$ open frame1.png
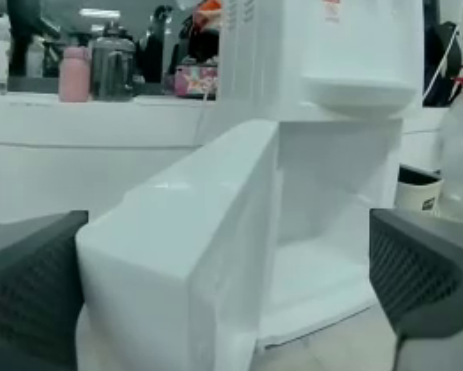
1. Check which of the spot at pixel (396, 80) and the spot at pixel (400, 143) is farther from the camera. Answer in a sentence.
The farther one is the spot at pixel (400, 143).
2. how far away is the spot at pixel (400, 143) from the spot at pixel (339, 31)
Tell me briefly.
Around 25.2 cm.
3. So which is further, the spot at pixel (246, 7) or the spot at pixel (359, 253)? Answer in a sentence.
The spot at pixel (359, 253) is deeper.
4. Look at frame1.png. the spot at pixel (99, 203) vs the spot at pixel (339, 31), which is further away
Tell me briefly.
Farther: the spot at pixel (99, 203)
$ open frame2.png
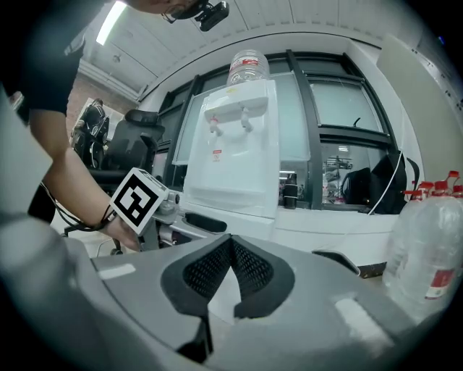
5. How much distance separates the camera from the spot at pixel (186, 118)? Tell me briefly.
About 147.7 cm from the camera.
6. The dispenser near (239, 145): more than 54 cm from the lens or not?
No
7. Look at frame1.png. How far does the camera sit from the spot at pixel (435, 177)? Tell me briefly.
Approximately 70.2 cm.
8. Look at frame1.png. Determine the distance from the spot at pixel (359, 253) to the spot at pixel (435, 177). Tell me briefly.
38.6 cm
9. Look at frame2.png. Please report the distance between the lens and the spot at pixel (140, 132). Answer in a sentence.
The depth is 81.8 cm.
